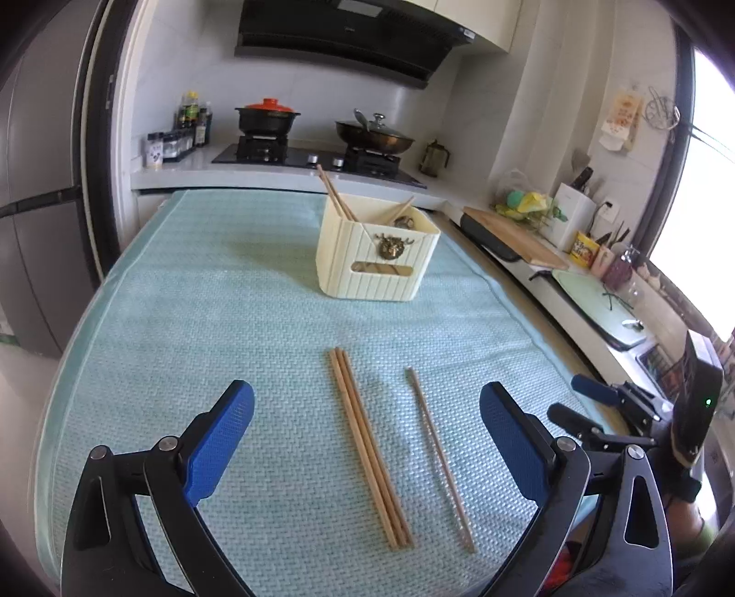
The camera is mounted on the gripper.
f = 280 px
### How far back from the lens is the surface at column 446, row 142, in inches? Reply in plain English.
The surface at column 446, row 142 lies at roughly 47.3 in from the camera.

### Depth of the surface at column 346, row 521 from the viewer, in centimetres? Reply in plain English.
From the viewpoint of this photo, the surface at column 346, row 521 is 18.2 cm away.

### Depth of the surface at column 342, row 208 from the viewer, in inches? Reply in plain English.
The surface at column 342, row 208 lies at roughly 16.8 in from the camera.

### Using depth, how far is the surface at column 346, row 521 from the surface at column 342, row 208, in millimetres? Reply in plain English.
The 3D distance between the surface at column 346, row 521 and the surface at column 342, row 208 comes to 410 mm.

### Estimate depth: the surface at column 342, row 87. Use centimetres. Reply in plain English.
The surface at column 342, row 87 has a depth from the camera of 100.8 cm.

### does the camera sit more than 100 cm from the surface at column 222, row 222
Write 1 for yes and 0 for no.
0

